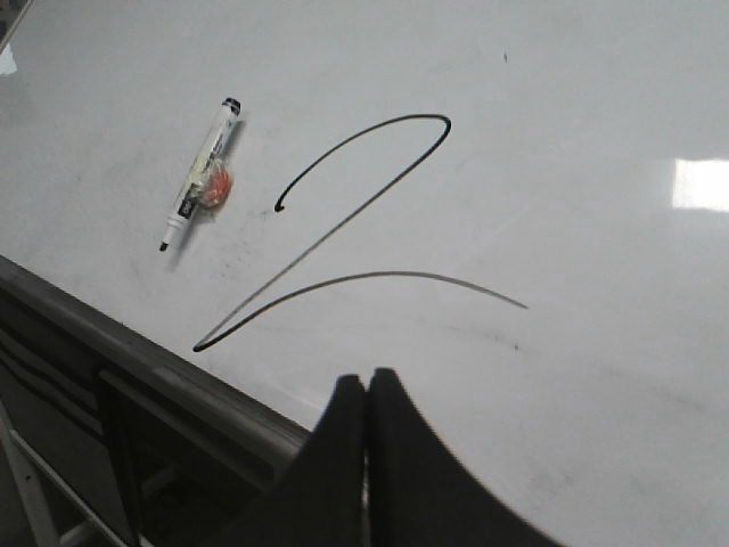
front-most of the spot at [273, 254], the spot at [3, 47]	The spot at [273, 254]
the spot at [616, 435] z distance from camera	252 mm
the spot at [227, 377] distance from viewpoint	378 mm
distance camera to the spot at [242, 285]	403 mm
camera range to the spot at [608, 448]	252 mm
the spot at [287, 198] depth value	414 mm
